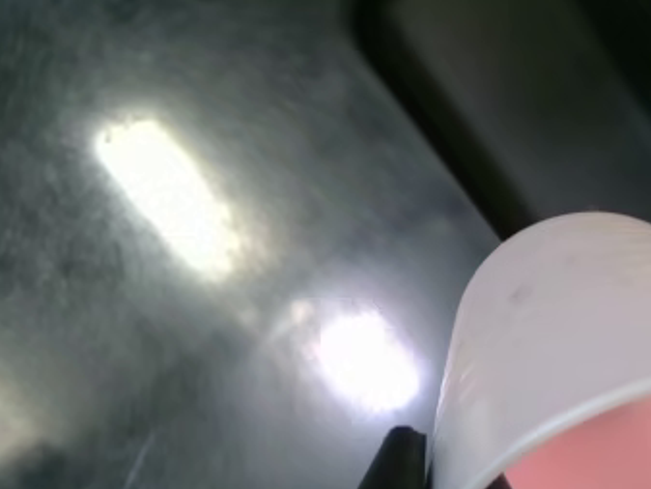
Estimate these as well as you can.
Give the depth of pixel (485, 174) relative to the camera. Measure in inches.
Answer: 10.0
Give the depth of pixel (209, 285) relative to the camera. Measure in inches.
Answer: 11.0
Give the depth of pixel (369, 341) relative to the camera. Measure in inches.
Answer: 10.9
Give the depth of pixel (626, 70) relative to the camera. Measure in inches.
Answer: 9.4
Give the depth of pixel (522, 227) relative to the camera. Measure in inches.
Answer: 10.1
